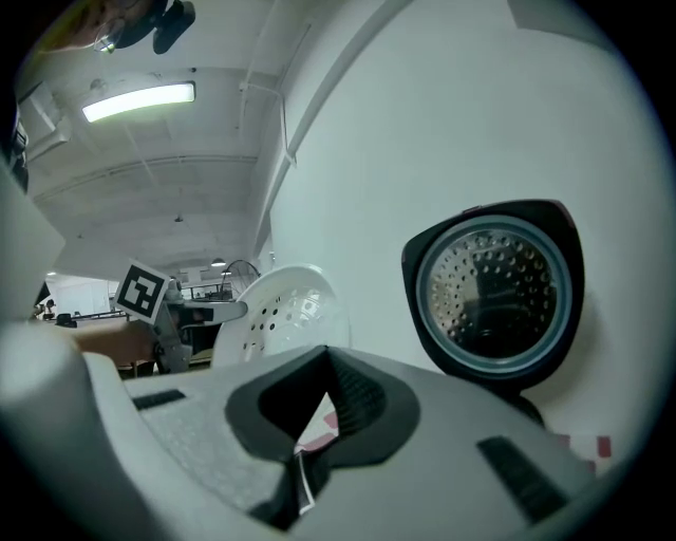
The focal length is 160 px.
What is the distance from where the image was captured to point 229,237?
4.32 metres

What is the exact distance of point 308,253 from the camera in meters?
0.97

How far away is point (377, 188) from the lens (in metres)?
0.47

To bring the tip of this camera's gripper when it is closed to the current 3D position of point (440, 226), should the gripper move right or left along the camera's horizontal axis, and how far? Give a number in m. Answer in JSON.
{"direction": "right", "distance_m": 0.165}

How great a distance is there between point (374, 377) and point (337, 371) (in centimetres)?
3.2

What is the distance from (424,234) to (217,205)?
432.0cm

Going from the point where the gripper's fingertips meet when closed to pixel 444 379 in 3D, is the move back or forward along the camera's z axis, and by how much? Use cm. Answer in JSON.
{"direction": "back", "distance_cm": 4.8}

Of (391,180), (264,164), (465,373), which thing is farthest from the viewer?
(264,164)

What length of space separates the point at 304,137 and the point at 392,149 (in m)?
0.79

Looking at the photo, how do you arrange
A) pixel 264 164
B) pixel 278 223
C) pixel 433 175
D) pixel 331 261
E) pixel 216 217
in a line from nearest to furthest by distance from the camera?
1. pixel 433 175
2. pixel 331 261
3. pixel 278 223
4. pixel 264 164
5. pixel 216 217

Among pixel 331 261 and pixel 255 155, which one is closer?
pixel 331 261

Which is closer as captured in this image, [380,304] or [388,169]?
[388,169]

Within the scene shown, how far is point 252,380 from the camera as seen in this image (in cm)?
6.1

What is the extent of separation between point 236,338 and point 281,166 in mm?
1352

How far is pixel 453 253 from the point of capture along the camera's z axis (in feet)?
0.66

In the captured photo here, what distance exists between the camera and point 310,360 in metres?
0.09

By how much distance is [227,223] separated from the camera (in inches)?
147.38

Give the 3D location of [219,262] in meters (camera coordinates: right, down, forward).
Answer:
(-3.712, -0.276, 4.660)

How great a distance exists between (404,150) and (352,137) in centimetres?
27.4

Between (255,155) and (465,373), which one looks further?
(255,155)

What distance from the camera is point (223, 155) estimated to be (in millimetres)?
1935

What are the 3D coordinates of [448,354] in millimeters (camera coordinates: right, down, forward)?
(203, 145, 221)

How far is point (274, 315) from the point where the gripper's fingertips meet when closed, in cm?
16.9

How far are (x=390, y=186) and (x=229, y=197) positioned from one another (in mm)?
3835

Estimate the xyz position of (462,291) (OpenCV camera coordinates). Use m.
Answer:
(0.197, 0.031, 0.200)

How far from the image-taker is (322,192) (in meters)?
0.76

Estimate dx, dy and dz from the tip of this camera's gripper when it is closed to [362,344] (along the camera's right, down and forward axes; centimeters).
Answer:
(13.7, 25.3, 51.0)
